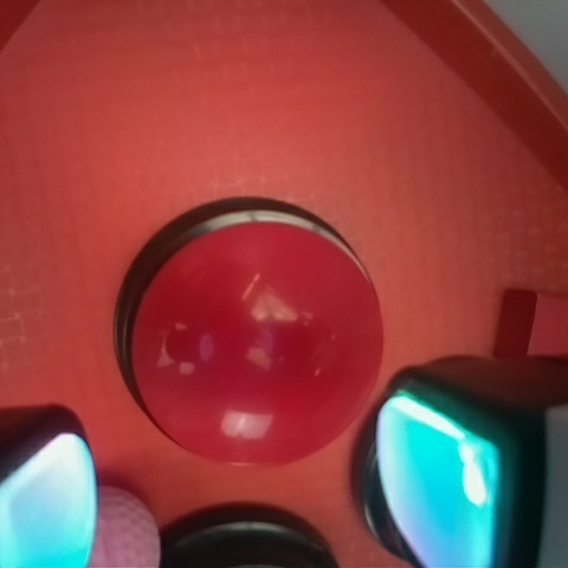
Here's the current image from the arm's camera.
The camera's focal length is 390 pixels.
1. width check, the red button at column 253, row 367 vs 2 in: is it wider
yes
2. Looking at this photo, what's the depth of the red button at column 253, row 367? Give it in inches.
Its depth is about 4.1 in.
